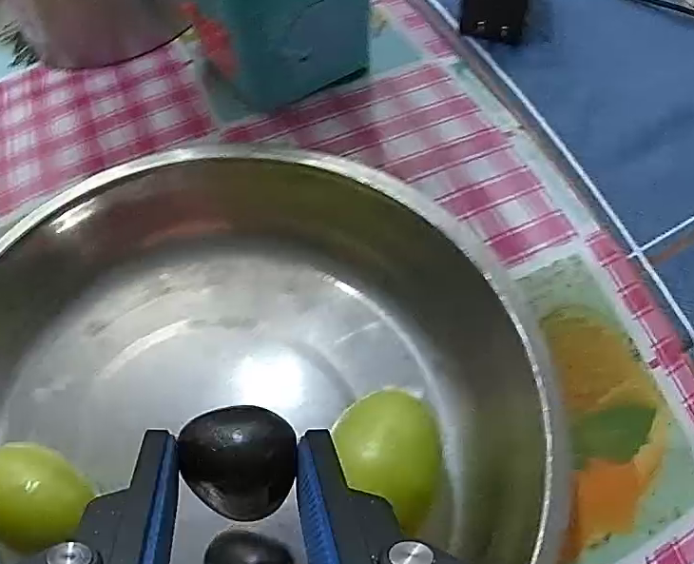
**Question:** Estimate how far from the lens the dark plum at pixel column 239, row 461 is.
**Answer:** 11.3 cm

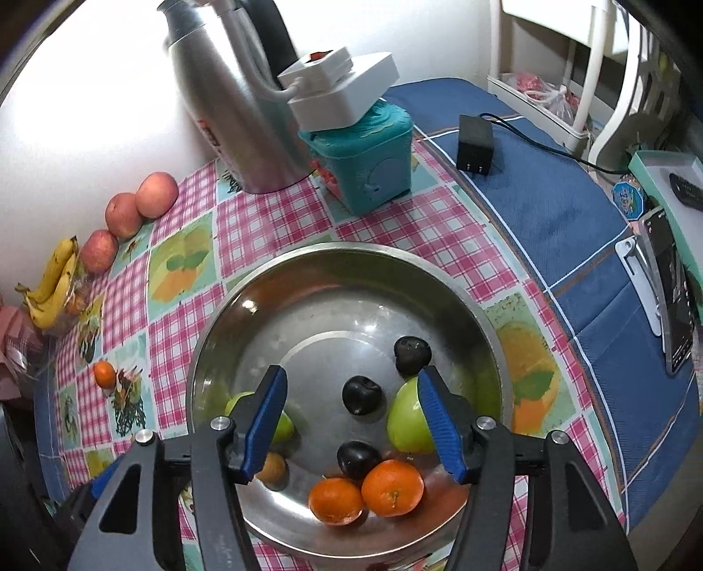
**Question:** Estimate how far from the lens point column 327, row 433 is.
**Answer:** 18.4 cm

